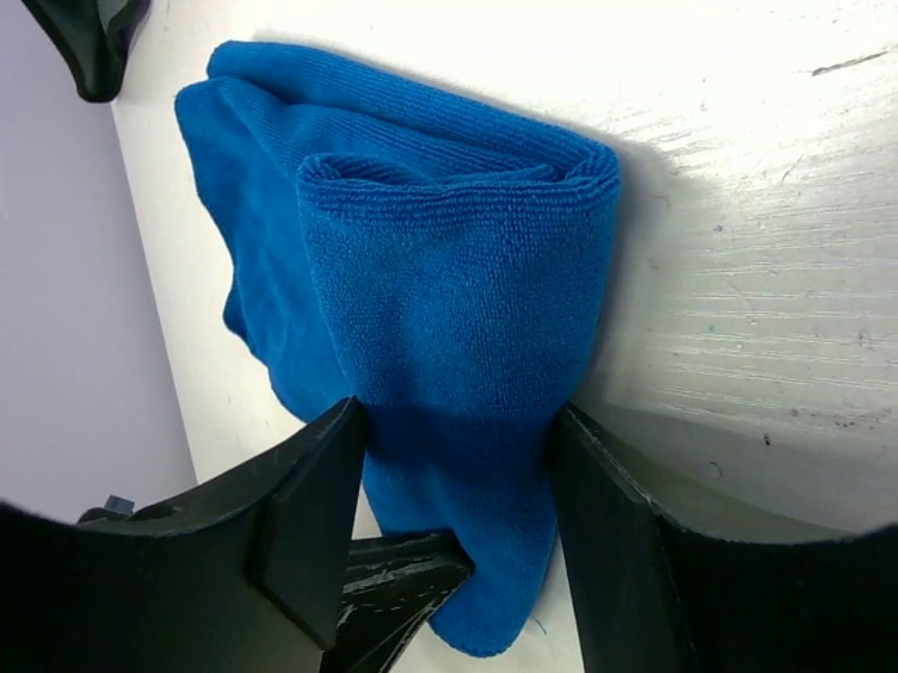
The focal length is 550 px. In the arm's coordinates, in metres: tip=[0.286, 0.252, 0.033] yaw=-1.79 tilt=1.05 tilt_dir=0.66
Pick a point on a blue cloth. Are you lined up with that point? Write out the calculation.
Blue cloth: at (418, 232)
Spot straight below the gripper: (455, 411)
Error right in the image: about 0.019 m (measured parallel to the ground, though from here the point appears left of the landing spot)
Error up in the image: about 0.050 m
Image right, in the arm's axes = (cos(yaw), sin(yaw)) = (cos(-1.79), sin(-1.79)) = (-0.217, -0.976)
Image up, in the arm's axes = (-sin(yaw), cos(yaw)) = (0.976, -0.217)
Move = error right * image right + error up * image up = 0.019 * (-0.217, -0.976) + 0.050 * (0.976, -0.217) = (0.045, -0.029) m
Goal = tip + move = (0.286, 0.252) + (0.045, -0.029) = (0.331, 0.223) m
Length of the move = sqrt(0.045^2 + (-0.029)^2) = 0.054 m
Lined up (within 0.02 m)? 0.054 >= 0.02, so no
